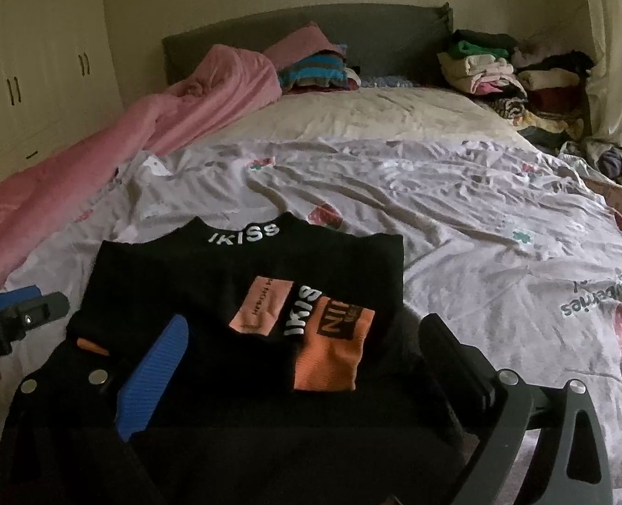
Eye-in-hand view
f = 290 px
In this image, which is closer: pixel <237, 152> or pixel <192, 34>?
Pixel <237, 152>
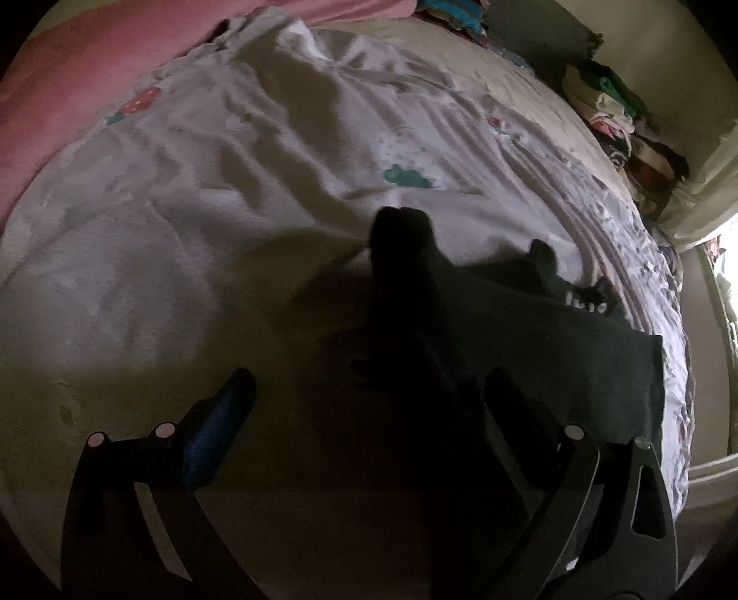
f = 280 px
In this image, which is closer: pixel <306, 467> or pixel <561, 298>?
Pixel <306, 467>
